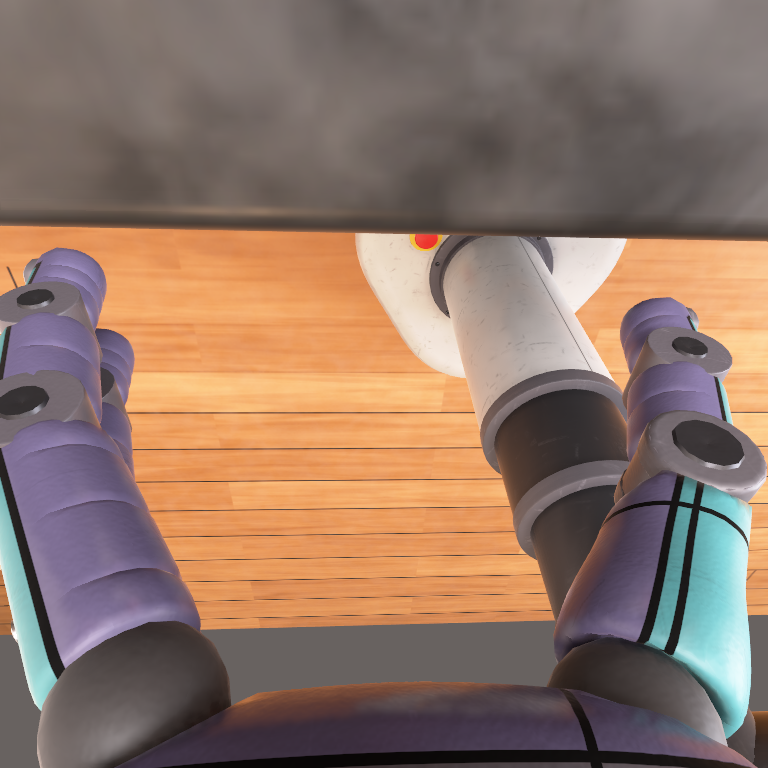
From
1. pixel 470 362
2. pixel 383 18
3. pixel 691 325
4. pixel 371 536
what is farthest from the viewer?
pixel 371 536

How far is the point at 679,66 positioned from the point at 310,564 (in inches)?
71.11

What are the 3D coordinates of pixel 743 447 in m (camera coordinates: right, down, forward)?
(0.043, 0.008, 0.064)

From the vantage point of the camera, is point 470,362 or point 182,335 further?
point 182,335

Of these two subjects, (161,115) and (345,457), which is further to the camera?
(345,457)

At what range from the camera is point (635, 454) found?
2.73 inches

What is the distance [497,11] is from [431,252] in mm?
680

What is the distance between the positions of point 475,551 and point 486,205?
175.3 centimetres

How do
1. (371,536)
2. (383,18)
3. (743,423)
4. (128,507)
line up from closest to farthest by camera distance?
(128,507) < (383,18) < (743,423) < (371,536)

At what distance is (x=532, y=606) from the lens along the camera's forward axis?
203.2 centimetres

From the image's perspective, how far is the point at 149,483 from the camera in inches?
58.18

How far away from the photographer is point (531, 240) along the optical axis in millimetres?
764

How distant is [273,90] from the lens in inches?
5.04

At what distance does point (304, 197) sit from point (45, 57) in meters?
0.064

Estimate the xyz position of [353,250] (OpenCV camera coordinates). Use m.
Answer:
(-0.060, -0.264, 1.061)

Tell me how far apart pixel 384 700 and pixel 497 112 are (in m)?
0.135

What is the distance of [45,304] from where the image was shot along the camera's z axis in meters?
0.070

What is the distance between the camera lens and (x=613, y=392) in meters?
0.517

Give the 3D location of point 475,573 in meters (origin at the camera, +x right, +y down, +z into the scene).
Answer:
(0.318, 0.658, 1.860)

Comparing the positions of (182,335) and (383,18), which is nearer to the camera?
(383,18)

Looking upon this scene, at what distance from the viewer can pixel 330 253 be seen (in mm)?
1063

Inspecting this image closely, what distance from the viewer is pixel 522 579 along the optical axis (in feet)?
6.237

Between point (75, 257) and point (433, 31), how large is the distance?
9.3cm
